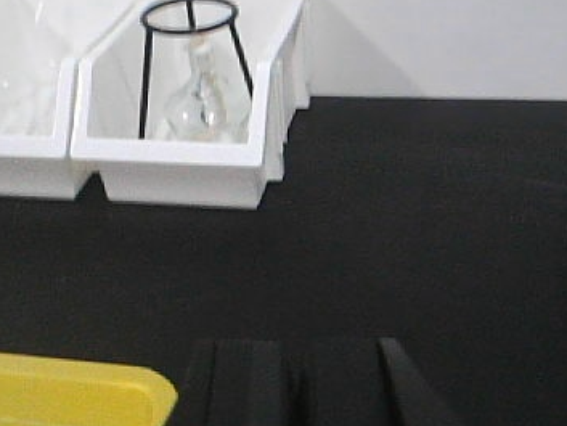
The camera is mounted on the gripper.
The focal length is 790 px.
Using depth, how far is point 518,233 from point 339,397? (in mm) No need to be exact. Answer: about 517 mm
Using depth, how far is point 561,150 from point 130,304? (in mm) No need to be exact. Answer: about 384 mm
Using depth, how far is point 121,222 from point 69,354? (in mm) No need to be exact. Answer: about 148 mm
What's the depth to point 69,354? (in mm) No need to be exact. Answer: about 517 mm
How far off is point 121,222 from whoever took this picture? (in mm) No need to be exact. Answer: about 639 mm
